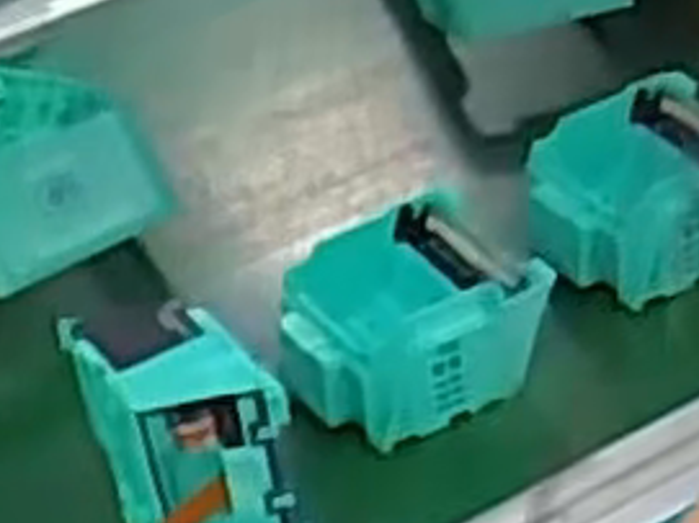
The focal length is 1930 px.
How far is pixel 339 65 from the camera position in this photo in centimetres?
84.3

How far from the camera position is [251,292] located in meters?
0.724

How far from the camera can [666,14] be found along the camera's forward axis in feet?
2.612

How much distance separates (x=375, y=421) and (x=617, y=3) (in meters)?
0.258

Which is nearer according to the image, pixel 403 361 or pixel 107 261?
pixel 403 361

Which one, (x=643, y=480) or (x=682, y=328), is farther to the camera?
(x=682, y=328)

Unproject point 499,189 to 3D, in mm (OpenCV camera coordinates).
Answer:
(57, -27, 735)

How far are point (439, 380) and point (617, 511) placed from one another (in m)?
0.078

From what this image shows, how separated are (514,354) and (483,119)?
18.1cm

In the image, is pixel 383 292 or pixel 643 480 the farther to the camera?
pixel 383 292

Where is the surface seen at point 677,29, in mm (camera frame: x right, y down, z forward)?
(135, -96, 798)

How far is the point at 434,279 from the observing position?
2.193 feet

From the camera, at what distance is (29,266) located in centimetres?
69.7

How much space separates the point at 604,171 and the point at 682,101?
0.129ft

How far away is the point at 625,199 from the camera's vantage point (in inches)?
26.04

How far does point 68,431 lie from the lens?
2.211ft

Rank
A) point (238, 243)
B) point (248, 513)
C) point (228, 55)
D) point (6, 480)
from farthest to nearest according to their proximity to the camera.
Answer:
1. point (228, 55)
2. point (238, 243)
3. point (6, 480)
4. point (248, 513)

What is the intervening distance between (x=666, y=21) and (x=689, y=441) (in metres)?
0.252

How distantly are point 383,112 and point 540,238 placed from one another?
152mm

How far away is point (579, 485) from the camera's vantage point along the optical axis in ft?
1.945

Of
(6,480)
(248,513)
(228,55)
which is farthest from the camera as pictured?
(228,55)

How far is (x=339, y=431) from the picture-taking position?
2.073 feet

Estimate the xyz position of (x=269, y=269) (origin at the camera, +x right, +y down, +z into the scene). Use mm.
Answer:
(-30, 3, 728)
